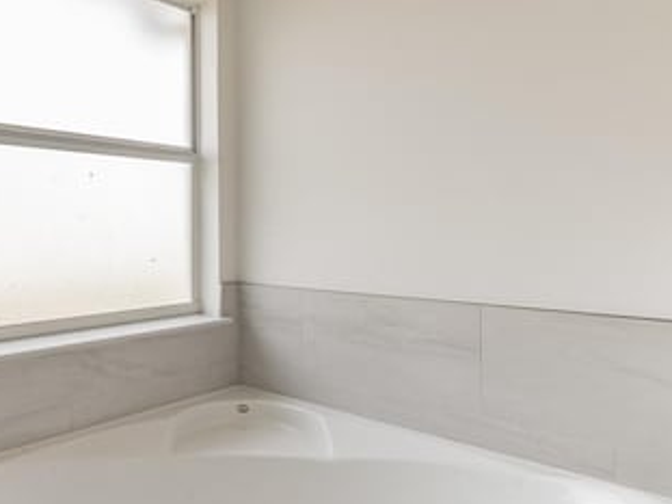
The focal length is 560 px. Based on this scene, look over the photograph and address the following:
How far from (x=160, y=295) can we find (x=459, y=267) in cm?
105

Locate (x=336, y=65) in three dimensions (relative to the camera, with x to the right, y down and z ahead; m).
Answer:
(-0.02, -0.63, 1.96)

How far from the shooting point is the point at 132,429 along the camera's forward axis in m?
1.63

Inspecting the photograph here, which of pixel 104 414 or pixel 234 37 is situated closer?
pixel 104 414

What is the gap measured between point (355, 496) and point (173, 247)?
108cm

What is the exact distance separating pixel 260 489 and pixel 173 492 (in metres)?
0.25

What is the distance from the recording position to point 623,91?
1.57 meters

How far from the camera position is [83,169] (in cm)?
177

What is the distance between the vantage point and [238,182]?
2.19m

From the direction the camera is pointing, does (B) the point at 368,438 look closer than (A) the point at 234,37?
Yes

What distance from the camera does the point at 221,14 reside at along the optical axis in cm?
211

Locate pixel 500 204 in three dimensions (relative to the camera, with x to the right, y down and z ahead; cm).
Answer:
(42, -13, 170)

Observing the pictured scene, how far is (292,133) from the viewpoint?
2052 mm

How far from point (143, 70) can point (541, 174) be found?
4.46 ft

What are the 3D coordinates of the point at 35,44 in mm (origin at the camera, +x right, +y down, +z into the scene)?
(-956, -667, 1599)

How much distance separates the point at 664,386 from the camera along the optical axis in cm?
153

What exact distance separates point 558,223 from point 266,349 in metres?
1.03

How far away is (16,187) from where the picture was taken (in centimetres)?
155

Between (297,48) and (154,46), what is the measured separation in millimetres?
539

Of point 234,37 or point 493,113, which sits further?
point 234,37

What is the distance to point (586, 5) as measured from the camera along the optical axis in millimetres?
1601
